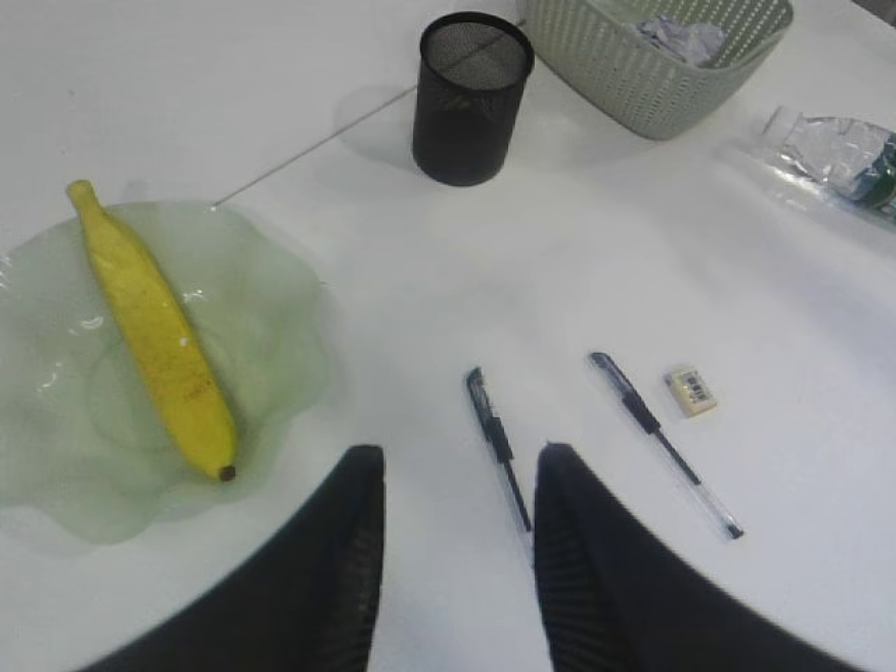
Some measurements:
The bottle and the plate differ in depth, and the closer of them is the plate.
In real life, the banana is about 19.5cm long.
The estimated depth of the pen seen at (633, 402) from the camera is 47.7cm.
